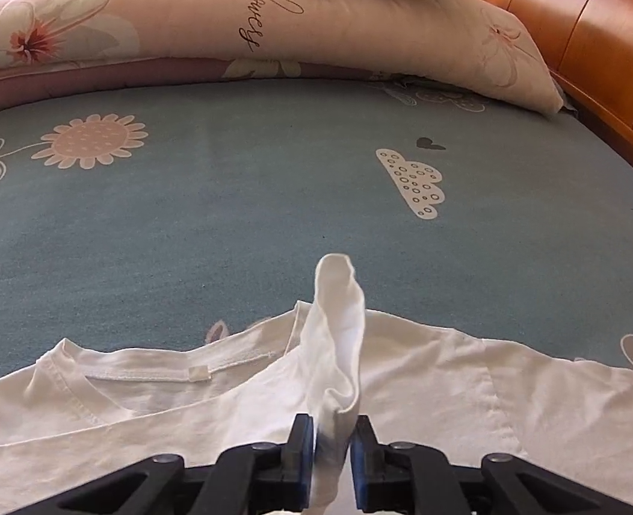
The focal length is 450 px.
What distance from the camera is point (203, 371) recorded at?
0.280m

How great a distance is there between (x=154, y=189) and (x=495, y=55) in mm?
612

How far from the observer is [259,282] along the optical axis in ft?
1.156

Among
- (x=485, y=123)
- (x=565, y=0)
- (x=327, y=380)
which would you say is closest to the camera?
(x=327, y=380)

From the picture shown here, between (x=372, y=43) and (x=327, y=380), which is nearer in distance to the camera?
(x=327, y=380)

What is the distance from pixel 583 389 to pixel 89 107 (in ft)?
2.259

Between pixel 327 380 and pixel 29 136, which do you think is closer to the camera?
pixel 327 380

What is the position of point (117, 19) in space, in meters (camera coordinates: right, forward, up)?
(-0.280, 0.528, 0.347)

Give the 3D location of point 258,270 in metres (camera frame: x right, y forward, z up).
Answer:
(-0.047, 0.362, -0.010)

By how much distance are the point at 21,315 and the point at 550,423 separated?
0.416 metres

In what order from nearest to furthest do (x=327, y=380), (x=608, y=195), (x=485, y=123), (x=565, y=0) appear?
(x=327, y=380)
(x=608, y=195)
(x=485, y=123)
(x=565, y=0)

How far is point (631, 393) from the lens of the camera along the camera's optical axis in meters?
0.312

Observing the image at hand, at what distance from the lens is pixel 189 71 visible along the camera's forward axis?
0.629 metres

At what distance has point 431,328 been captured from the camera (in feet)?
1.075

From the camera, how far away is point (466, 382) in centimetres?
29.8

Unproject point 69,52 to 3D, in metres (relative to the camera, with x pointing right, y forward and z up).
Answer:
(-0.357, 0.535, 0.312)

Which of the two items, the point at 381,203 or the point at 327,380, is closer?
the point at 327,380

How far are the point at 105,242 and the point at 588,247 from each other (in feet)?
1.684

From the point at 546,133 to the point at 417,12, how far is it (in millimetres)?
303

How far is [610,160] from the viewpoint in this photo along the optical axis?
2.230 ft

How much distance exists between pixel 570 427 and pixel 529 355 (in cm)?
6.9

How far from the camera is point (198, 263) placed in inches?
14.24

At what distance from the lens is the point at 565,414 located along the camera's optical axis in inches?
11.39
